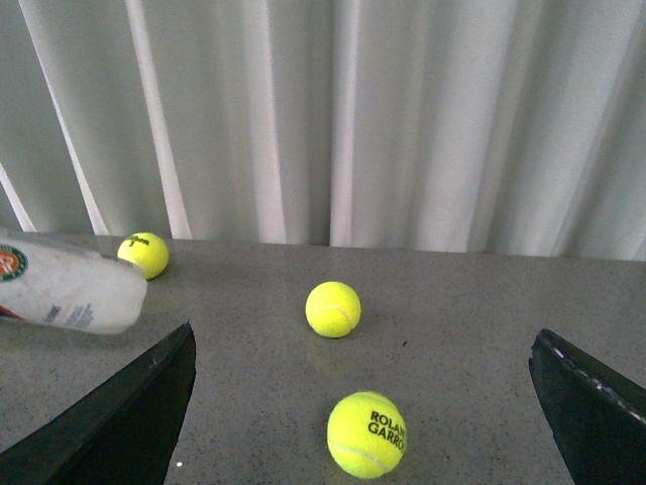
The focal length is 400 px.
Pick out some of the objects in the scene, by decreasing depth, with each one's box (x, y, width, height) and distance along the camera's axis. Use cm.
yellow tennis ball: [117, 232, 53, 48]; 57.4 cm
yellow tennis ball: [305, 282, 56, 55]; 46.8 cm
white plastic bottle: [0, 227, 147, 106]; 39.0 cm
yellow tennis ball: [327, 391, 80, 88]; 31.9 cm

